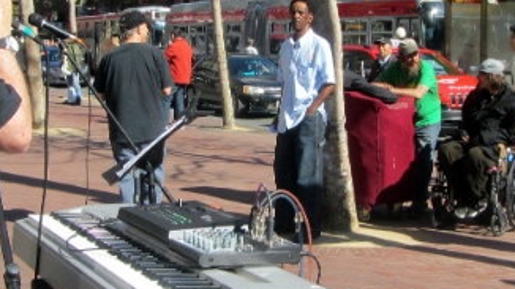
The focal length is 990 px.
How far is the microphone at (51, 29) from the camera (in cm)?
322.1
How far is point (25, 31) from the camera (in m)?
2.91
